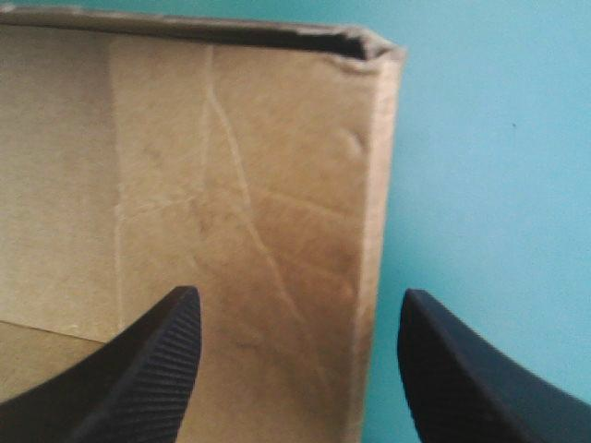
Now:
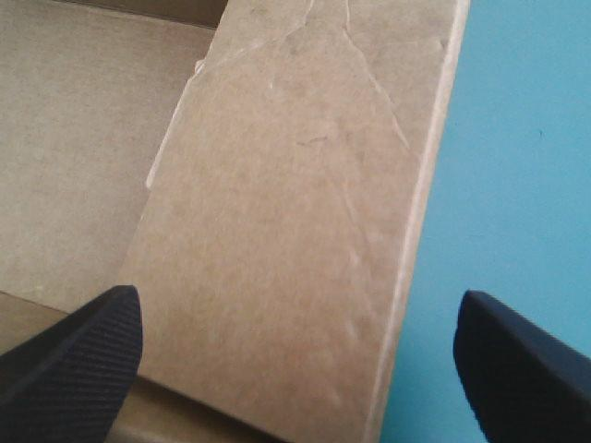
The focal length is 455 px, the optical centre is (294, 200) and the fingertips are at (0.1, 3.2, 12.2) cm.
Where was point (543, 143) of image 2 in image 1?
[517, 134]
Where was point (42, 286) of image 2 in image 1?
[76, 324]
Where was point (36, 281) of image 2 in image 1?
[69, 320]
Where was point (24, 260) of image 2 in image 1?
[52, 305]
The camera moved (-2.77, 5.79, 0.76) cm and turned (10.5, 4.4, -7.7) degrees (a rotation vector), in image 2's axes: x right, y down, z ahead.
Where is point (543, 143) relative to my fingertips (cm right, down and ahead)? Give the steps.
In image 1: (517, 134)
Lens distortion: small
Corrected for the turn = (517, 134) rotated by (-10.5, -4.4, 7.7) degrees = (475, 245)
Parallax in y = 245 − 143 = 102 px
Pixels from centre = 245 − 200 = 45 px
Depth = (focal length × move down − pixels from centre × move ahead) / parallax = (455 × 5.79 − 45 × 0.76) / 102 = (2634.45 − 34.2) / 102 = 2600.25 / 102 = 25.5 cm
Right of the camera ≈ 13.8 cm
Down from the camera ≈ -3.1 cm
Offset = (right, down, depth) − fingertips = (13.8, -3.1, 25.5) − (0.1, 3.2, 12.2) = (13.7, -6.3, 13.3) cm
Between the fingers? no
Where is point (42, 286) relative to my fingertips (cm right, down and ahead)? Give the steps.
In image 1: (76, 324)
Lens distortion: small
Corrected for the turn = (76, 324) rotated by (-10.5, -4.4, 7.7) degrees = (-8, 390)
Parallax in y = 390 − 286 = 104 px
Pixels from centre = 390 − 200 = 190 px
Depth = (focal length × move down − pixels from centre × move ahead) / parallax = (455 × 5.79 − 190 × 0.76) / 104 = (2634.45 − 144.4) / 104 = 2490.05 / 104 = 23.9 cm
Right of the camera = (x − centre x) × depth / focal length = (42 − 294) × 23.9 / 455 = -13.2 cm
Down from the camera = (y − centre y) × depth / focal length = (286 − 200) × 23.9 / 455 = 4.5 cm
Offset = (right, down, depth) − fingertips = (-13.2, 4.5, 23.9) − (0.1, 3.2, 12.2) = (-13.3, 1.3, 11.7) cm
Between the fingers? no
